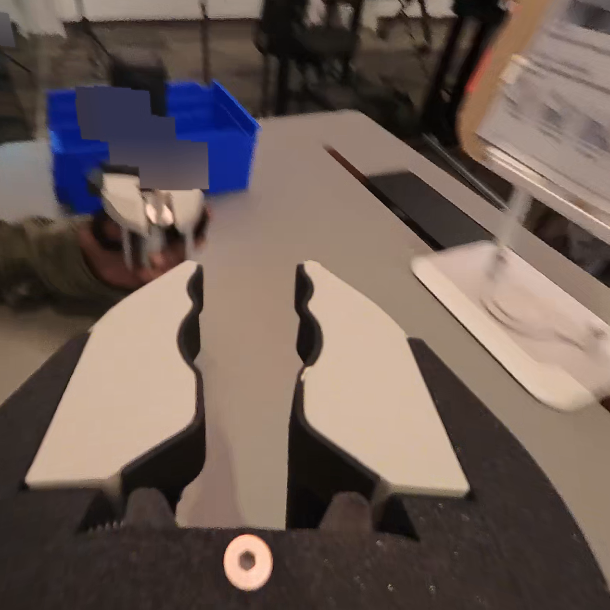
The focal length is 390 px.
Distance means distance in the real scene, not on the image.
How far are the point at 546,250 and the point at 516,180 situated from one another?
25.2 centimetres

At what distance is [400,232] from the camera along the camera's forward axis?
0.598 metres

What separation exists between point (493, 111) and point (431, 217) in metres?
0.211

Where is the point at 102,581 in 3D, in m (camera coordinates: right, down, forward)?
(-0.025, 0.033, 0.045)

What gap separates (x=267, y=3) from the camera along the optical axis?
2.001 m

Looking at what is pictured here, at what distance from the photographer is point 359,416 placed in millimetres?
76

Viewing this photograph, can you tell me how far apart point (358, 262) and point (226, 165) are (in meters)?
0.244

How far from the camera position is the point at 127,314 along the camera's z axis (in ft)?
0.306

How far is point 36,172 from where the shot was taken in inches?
22.39

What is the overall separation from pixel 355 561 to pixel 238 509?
0.286 m

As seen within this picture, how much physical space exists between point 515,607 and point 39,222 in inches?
17.45

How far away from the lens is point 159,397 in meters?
0.073

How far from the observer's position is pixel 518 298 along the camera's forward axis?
515 millimetres

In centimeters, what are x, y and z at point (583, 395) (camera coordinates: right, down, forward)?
(27.1, 8.9, 43.5)

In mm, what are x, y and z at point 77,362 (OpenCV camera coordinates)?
(-50, 12, 78)

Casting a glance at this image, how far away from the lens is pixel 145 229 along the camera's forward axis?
22.9cm

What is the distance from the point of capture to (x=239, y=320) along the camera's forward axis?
1.418ft
